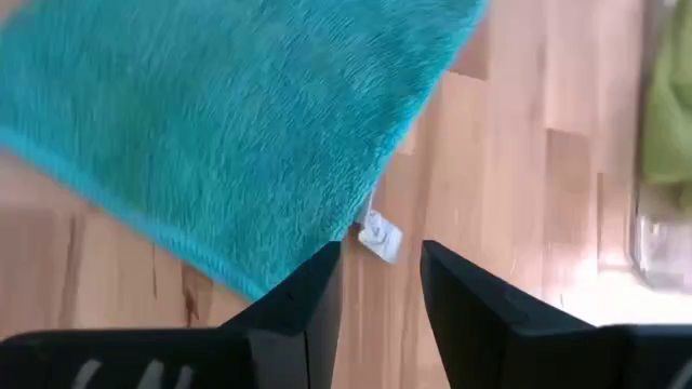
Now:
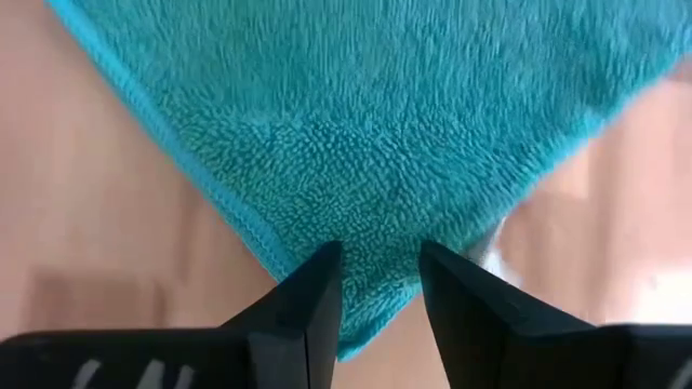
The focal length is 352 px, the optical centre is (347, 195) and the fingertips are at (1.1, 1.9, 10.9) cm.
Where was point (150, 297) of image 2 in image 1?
[65, 225]
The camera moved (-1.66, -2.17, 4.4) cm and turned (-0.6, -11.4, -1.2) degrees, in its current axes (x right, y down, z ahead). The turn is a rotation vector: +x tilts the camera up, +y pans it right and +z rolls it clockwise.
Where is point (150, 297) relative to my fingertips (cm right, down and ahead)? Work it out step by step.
Same point in image 1: (65, 225)
Lens distortion: small
Corrected for the turn = (65, 225) rotated by (0.6, 11.4, 1.2) degrees = (165, 213)
Disparity in y = 213 - 297 = -84 px
Pixels from centre = 213 - 195 = 18 px
Depth = (focal length * move down - pixels from centre * move ahead) / disparity = (352 * (-2.17) - 18 * 4.4) / (-84) = (-763.84 - 79.2) / (-84) = -843.04 / (-84) = 10.0 cm
Right of the camera = (x - centre x) * depth / focal length = (150 - 347) * 10.0 / 352 = -5.6 cm
Down from the camera = (y - centre y) * depth / focal length = (297 - 195) * 10.0 / 352 = 2.9 cm
Offset = (right, down, depth) - fingertips = (-5.6, 2.9, 10.0) - (1.1, 1.9, 10.9) = (-6.7, 1.0, -0.9) cm
Would closing now pinch that exact spot? no
